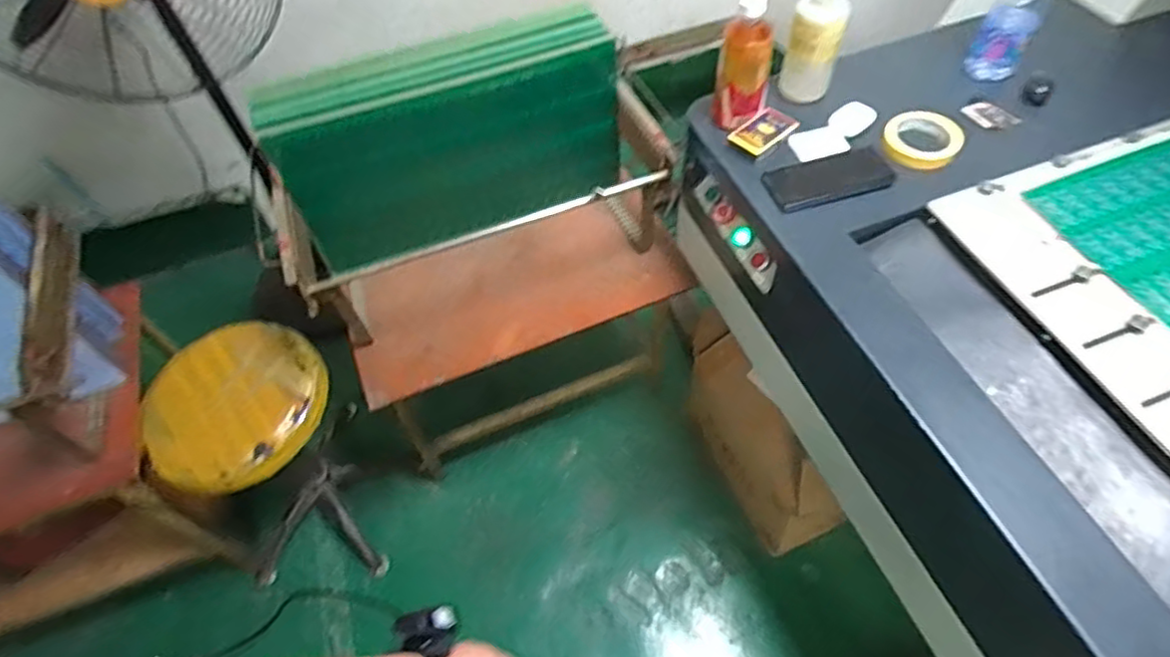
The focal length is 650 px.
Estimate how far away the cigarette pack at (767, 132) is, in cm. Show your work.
Opposite edges: (727, 140), (799, 124)
Real span across the view ≈ 10.9 cm
Span in the image = √((799 − 727)² + (140 − 124)²) = 74 px
Distance = focal length × real span ÷ span in the image = 650 × 10.9 ÷ 74 = 95.7 cm
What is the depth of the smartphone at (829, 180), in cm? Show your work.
Opposite edges: (769, 194), (887, 164)
Real span across the view ≈ 17.2 cm
Span in the image = √((887 − 769)² + (194 − 164)²) = 122 px
Distance = focal length × real span ÷ span in the image = 650 × 17.2 ÷ 122 = 91.6 cm
